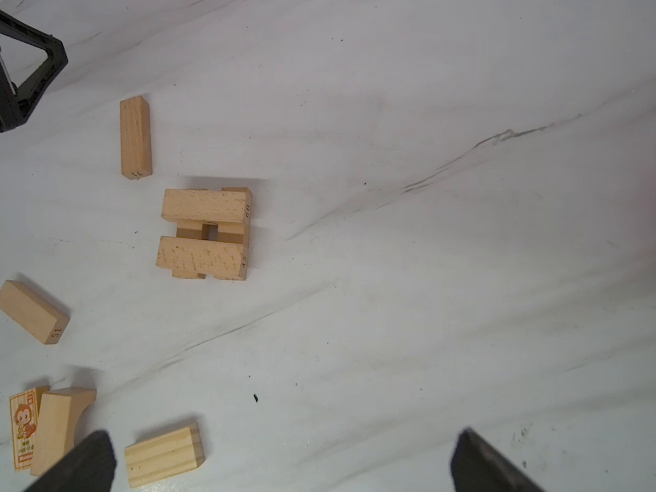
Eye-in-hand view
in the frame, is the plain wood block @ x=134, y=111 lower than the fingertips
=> no
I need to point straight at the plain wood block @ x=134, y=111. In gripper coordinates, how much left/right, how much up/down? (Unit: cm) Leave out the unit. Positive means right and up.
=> [-14.0, 4.8]
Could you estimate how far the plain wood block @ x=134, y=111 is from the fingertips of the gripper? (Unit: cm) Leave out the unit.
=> 34.0
